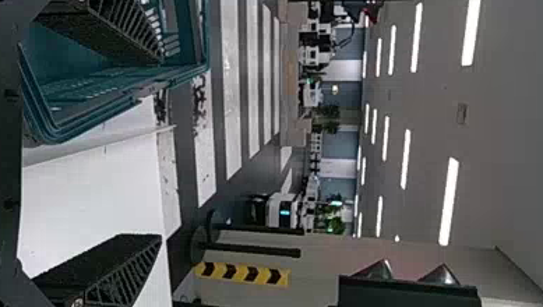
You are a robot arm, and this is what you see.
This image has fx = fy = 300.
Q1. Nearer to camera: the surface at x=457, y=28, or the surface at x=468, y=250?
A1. the surface at x=468, y=250

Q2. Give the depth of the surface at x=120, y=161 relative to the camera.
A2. 0.50 m

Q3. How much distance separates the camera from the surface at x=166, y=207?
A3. 2.09 m

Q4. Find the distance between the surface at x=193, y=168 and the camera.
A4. 2.48 m

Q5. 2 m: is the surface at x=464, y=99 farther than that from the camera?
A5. yes

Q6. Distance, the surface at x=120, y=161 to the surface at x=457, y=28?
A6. 4.62 m

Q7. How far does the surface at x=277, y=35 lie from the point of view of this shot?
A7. 5.75 m

